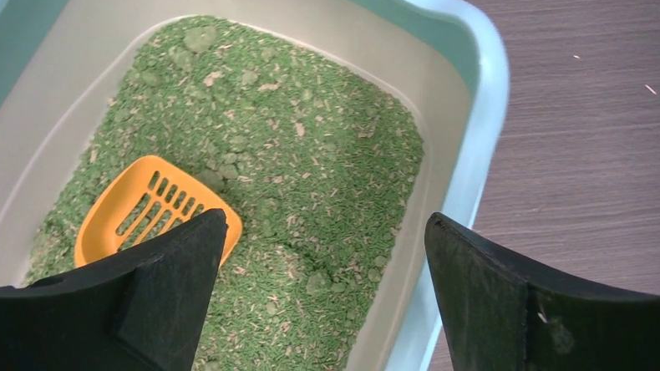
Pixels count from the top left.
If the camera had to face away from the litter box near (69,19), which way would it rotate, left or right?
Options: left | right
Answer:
right
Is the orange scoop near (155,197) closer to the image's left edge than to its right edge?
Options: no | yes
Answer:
yes
